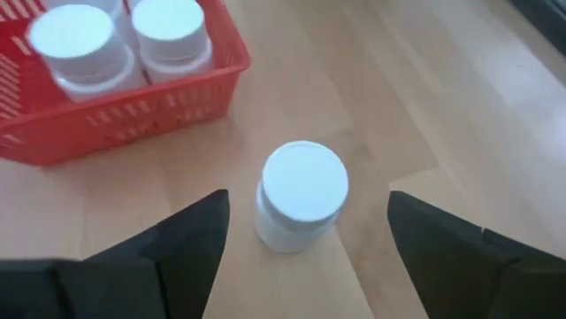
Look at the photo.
Query: Given that the basket at (54, 128) won't move, must the bottle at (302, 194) go left or right to reach it?
Result: left
Query: Based on this camera view, which vertical direction (up or down) moves the gripper toward the basket at (54, 128)?
Result: up
Query: Assess: does a 9 cm forward motion of the gripper leave the fingertips short of the basket at (54, 128)? Return a boolean.
Result: false
